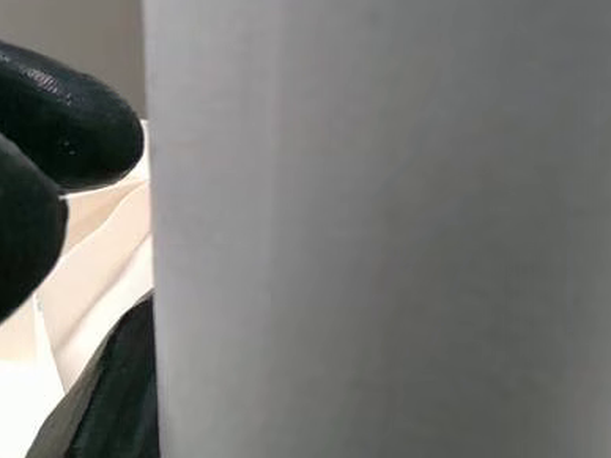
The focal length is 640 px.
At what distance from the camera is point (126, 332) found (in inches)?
2.78

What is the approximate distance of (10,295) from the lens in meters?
0.059

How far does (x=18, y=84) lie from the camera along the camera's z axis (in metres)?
0.100

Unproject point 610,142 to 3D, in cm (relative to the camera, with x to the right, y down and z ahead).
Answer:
(2.2, -0.6, 4.7)

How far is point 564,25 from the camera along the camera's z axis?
4.4 centimetres

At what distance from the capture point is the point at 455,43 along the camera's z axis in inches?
1.75

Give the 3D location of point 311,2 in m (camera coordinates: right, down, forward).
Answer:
(0.000, -0.016, 0.045)

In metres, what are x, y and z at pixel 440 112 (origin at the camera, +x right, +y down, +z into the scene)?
(0.010, -0.008, 0.046)

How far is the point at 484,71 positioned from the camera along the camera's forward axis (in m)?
0.045

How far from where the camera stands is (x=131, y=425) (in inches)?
2.38

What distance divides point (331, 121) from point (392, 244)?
0.035 feet

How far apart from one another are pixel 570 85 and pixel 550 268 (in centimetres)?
1.4

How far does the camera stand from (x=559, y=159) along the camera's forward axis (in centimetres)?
4.7

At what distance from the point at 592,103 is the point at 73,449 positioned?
0.053m

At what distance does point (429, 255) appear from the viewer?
0.050 meters
